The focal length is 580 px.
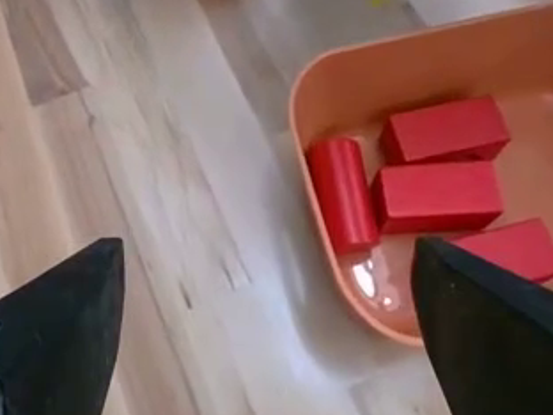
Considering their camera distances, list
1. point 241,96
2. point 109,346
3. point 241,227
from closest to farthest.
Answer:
1. point 109,346
2. point 241,227
3. point 241,96

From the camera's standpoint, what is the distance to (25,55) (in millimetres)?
374

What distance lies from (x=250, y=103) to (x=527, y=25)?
0.163 meters

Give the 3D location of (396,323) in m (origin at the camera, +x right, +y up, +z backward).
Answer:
(0.062, -0.061, -0.320)

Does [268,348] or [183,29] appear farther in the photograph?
[183,29]

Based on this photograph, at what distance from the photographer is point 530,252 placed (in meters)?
0.306

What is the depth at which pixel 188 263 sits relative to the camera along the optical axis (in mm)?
330

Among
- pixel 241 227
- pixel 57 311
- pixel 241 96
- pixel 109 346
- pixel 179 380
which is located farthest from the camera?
pixel 241 96

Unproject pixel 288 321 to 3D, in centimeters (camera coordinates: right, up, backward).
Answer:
(0.5, -6.2, -32.2)

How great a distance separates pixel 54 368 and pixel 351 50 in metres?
0.257

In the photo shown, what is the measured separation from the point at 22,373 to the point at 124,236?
0.917 ft

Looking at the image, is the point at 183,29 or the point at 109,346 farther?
the point at 183,29

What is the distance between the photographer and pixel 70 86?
14.43 inches

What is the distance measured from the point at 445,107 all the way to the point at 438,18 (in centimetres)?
9.1

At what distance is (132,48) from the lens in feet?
1.237

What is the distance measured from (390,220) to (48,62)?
0.246 meters

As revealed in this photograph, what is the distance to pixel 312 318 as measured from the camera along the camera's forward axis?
0.323 metres

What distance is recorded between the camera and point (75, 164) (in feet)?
1.142

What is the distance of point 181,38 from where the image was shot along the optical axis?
381mm

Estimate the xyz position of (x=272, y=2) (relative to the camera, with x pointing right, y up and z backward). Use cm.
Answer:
(-0.4, 14.2, -39.3)

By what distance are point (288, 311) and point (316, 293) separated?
19 millimetres

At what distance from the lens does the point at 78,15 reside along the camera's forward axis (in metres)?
0.386

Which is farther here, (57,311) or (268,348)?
(268,348)
